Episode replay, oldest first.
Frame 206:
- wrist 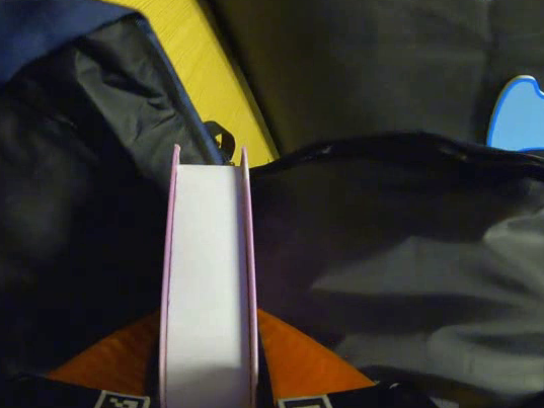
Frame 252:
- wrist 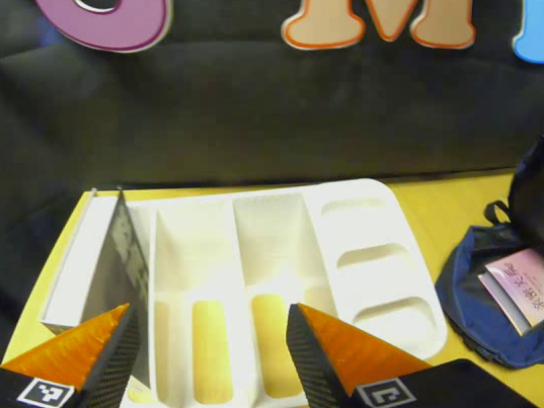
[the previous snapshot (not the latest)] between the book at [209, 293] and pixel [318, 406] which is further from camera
the book at [209, 293]
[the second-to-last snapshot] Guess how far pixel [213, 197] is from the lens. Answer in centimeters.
approximately 14.5 centimetres
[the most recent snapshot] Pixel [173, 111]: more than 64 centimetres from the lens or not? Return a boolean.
false
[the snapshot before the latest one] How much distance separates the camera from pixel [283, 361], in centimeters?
approximately 10.7 centimetres
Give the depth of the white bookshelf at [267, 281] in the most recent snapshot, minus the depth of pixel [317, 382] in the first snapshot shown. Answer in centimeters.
35.7 centimetres
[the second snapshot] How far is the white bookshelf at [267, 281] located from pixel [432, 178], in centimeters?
approximately 48.7 centimetres
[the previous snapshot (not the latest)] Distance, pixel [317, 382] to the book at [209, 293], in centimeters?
approximately 5.7 centimetres
